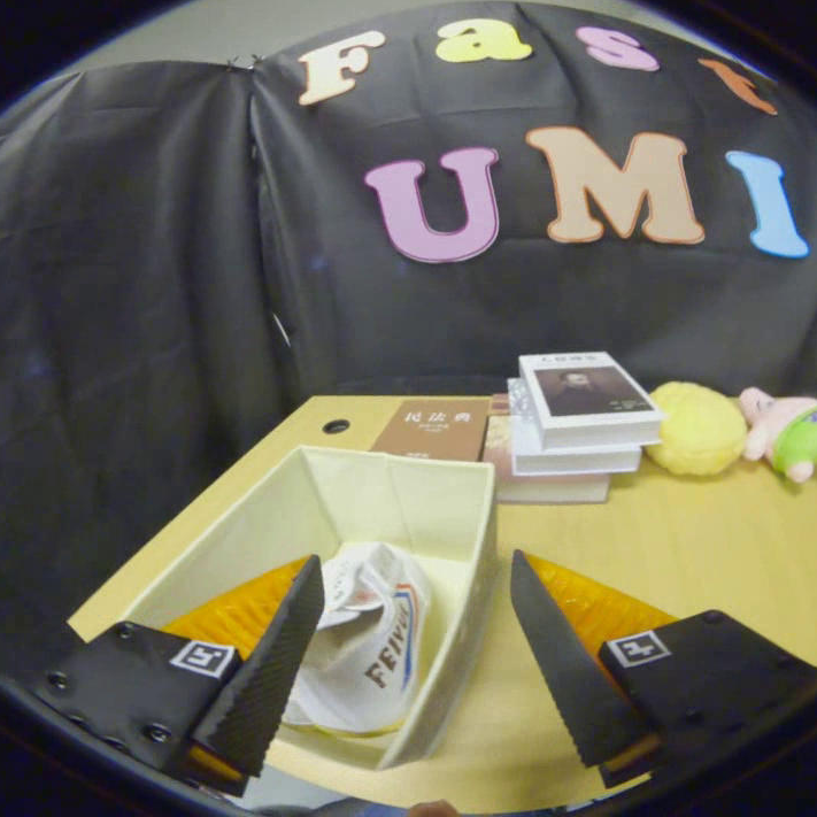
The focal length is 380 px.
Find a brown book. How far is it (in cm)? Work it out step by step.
Pixel: (433, 430)
Endpoints: (386, 425), (484, 431)
Size in pixels = sqrt((484 - 386)**2 + (431 - 425)**2) = 98 px
Real size ~ 16.1 cm
Distance from the camera = focal length * real size / size in pixels = 380 * 16.1 / 98 = 62.4 cm
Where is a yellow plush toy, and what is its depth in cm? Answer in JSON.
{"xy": [699, 429], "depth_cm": 40.7}
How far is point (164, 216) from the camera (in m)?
0.57
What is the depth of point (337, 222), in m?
0.83
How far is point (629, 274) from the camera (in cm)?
68.9
